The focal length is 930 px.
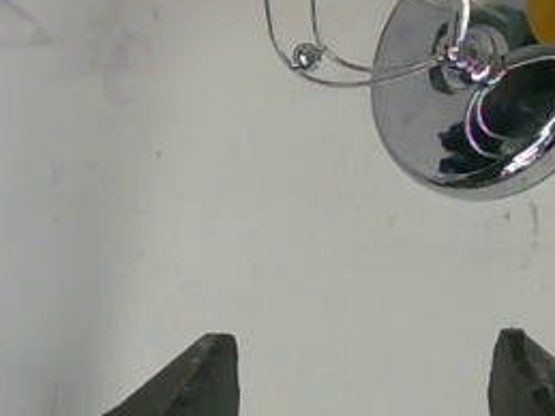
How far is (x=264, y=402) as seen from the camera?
1.929 feet

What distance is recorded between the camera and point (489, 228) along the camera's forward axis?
19.51 inches

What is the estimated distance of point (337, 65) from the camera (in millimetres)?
598

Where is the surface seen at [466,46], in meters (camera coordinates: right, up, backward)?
(0.102, 0.087, -0.491)

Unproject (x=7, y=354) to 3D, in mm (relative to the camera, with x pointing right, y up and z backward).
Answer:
(-224, -124, -802)

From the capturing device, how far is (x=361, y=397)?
1.759ft

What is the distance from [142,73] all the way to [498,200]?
34.8 cm

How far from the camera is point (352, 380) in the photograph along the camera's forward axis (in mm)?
542

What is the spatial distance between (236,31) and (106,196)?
0.173m

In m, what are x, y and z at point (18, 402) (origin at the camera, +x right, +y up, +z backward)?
(-0.210, -0.160, -0.780)

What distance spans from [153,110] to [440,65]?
0.929 feet

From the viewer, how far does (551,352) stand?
1.498ft

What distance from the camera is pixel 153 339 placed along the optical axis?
674mm

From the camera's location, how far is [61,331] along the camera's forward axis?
75.6 cm

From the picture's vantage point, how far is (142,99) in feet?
2.415

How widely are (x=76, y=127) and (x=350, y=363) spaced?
35.9 cm
